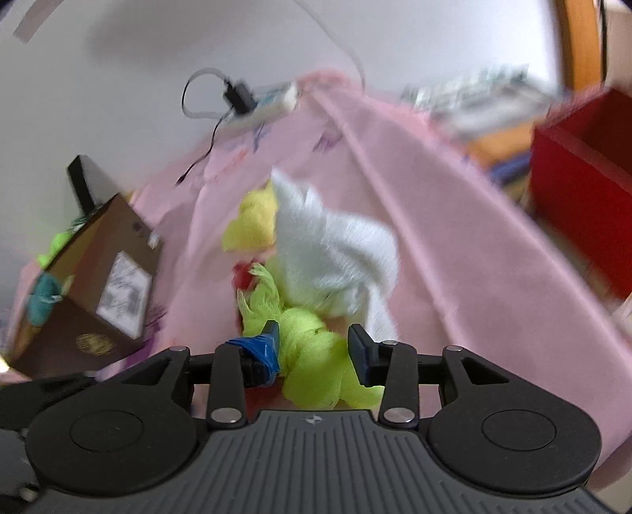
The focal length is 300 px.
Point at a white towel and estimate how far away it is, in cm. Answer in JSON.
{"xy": [336, 261], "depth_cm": 16.8}
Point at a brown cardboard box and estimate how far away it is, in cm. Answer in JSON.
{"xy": [93, 329], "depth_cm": 24.3}
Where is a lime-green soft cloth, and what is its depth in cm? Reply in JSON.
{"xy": [316, 368], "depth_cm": 12.8}
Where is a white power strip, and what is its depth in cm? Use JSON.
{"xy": [277, 102], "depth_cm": 51.6}
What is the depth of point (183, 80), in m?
0.543
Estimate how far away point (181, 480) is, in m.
0.036
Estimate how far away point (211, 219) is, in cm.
38.5
